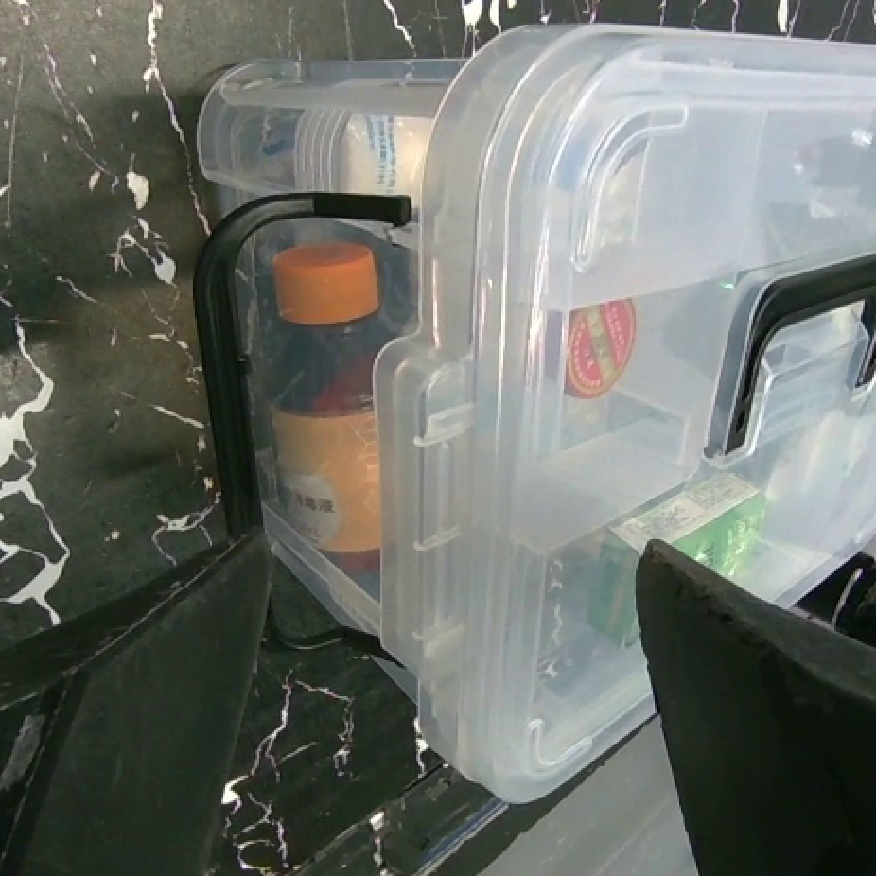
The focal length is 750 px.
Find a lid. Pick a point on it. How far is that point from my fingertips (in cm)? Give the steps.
Where the fingertips would meet: at (448, 550), depth ≈ 14.9 cm
Lid: at (767, 209), depth ≈ 15.0 cm
Forward = object depth - fingertip depth = 15.0 - 14.9 = 0.1 cm
Right of the fingertips ≈ 6.5 cm
Down from the fingertips ≈ -6.9 cm
Total distance = sqrt(forward^2 + right^2 + down^2) = sqrt(0.1^2 + 6.5^2 + (-6.9)^2) = 9.5 cm
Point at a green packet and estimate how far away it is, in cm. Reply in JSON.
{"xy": [708, 521], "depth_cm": 19.1}
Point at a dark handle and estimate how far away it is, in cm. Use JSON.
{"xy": [869, 280], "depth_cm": 19.4}
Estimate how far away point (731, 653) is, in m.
0.094
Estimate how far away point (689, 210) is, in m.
0.133
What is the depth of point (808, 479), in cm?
22.6
